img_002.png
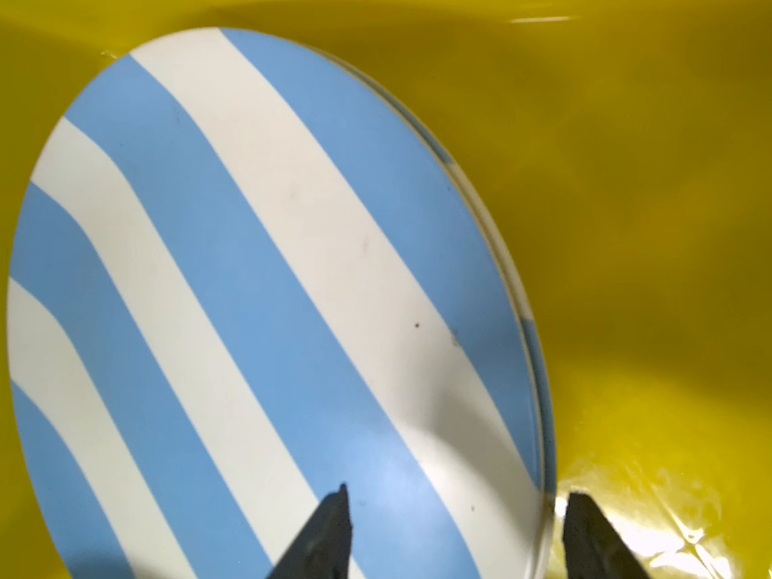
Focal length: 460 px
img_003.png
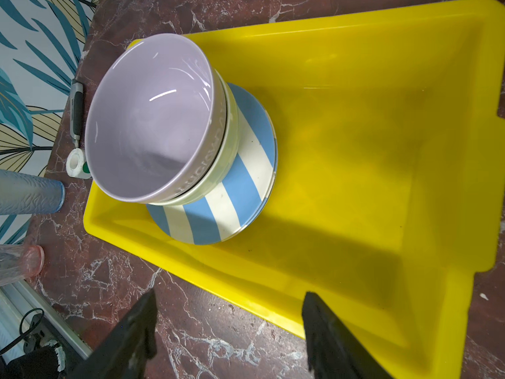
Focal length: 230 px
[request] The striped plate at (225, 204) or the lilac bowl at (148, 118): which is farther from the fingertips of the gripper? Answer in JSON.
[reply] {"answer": "lilac bowl"}
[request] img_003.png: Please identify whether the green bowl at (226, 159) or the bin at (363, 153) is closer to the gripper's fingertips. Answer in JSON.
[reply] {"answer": "green bowl"}
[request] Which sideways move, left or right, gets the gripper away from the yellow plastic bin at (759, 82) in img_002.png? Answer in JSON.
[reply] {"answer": "left"}
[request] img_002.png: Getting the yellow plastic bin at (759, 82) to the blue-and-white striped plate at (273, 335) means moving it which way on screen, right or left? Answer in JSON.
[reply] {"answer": "left"}
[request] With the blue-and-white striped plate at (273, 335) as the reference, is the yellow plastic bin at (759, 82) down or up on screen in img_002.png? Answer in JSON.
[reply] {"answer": "up"}
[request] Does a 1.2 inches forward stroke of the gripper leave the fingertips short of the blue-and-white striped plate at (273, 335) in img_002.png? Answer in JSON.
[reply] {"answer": true}
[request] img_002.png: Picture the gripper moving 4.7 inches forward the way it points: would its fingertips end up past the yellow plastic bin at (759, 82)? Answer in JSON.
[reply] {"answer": true}
